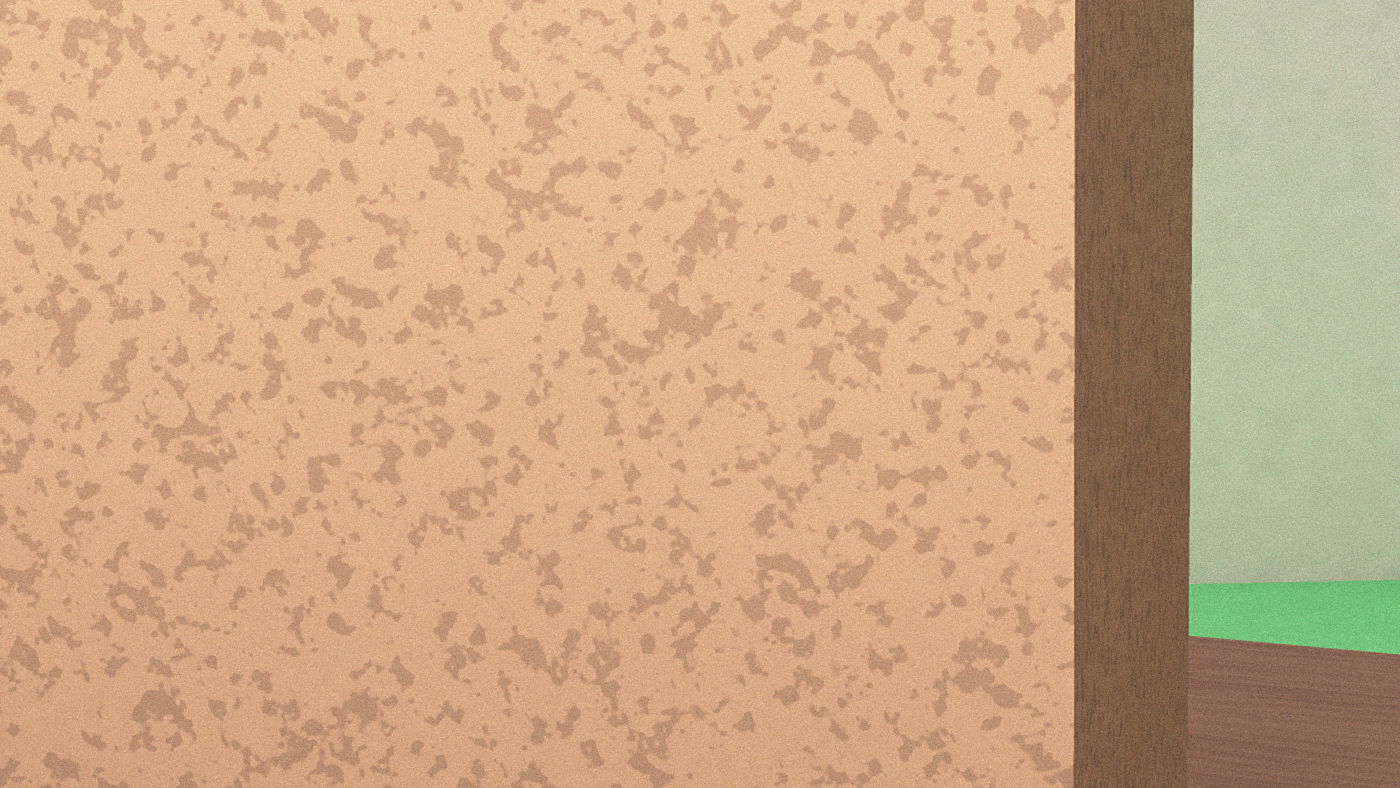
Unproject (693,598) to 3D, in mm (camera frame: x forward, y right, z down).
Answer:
(408, -1, 26)

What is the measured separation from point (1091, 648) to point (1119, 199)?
73 millimetres

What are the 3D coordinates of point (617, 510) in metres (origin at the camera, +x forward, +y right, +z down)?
(0.408, -0.010, 0.015)

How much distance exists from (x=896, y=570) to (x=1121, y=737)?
0.102m

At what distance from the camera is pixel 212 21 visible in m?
0.406

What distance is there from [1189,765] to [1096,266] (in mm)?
367

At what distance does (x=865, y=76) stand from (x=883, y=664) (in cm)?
7.4

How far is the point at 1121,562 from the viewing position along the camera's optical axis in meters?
0.484

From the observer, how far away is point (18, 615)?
427 mm

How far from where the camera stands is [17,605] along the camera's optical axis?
42.7cm

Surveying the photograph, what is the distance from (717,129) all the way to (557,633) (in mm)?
68

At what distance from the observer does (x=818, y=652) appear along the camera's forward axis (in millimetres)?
406

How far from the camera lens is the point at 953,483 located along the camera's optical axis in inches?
15.69

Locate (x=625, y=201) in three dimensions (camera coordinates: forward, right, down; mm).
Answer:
(400, -9, -24)

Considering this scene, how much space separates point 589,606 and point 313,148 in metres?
0.068

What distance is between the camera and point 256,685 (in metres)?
0.422

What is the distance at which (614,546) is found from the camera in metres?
0.409

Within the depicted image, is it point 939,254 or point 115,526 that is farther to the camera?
point 115,526

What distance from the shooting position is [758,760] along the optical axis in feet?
1.347
